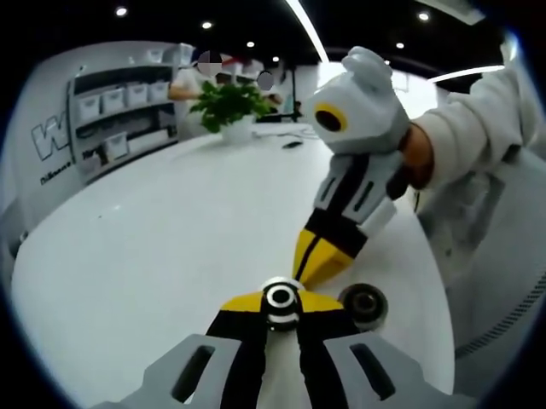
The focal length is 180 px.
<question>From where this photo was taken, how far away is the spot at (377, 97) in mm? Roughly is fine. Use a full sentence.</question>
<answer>The estimated depth of the spot at (377, 97) from the camera is 97mm.</answer>
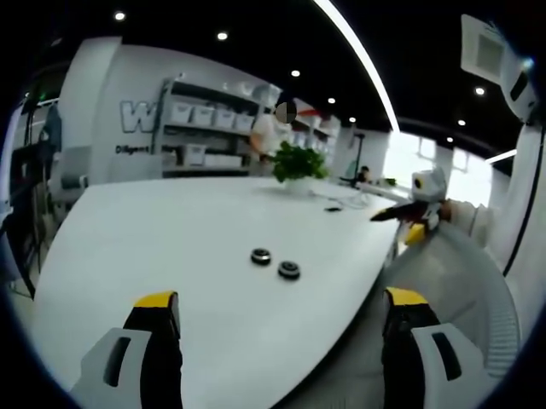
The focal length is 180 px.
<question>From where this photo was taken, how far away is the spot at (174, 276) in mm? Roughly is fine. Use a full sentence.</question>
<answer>The estimated depth of the spot at (174, 276) from the camera is 262mm.</answer>
